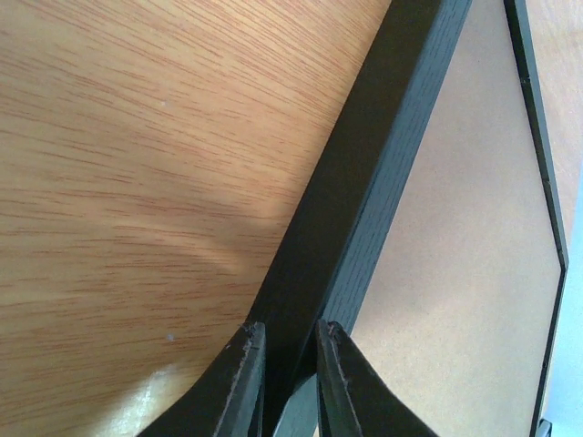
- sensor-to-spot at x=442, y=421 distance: 20 cm
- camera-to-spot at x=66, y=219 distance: 7 cm
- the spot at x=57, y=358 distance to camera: 7 cm
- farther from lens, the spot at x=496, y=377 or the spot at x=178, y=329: the spot at x=496, y=377
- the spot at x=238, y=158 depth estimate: 10 cm
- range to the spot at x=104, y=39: 7 cm
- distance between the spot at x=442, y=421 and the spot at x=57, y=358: 20 cm
